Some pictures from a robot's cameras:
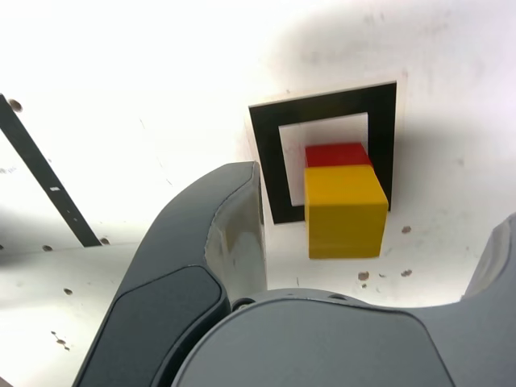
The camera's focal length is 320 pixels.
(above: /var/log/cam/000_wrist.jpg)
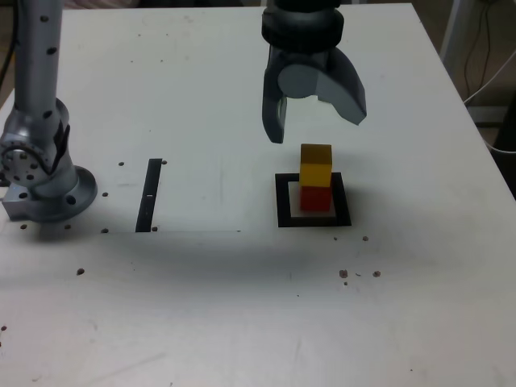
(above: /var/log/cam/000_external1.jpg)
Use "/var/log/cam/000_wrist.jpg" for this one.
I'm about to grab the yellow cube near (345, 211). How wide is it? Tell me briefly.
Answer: roughly 4.2 cm
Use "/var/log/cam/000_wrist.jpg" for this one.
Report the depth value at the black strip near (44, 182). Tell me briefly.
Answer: I'd estimate 26.4 cm.
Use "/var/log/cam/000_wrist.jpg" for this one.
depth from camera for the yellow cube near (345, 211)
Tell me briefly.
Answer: 16.6 cm or so.
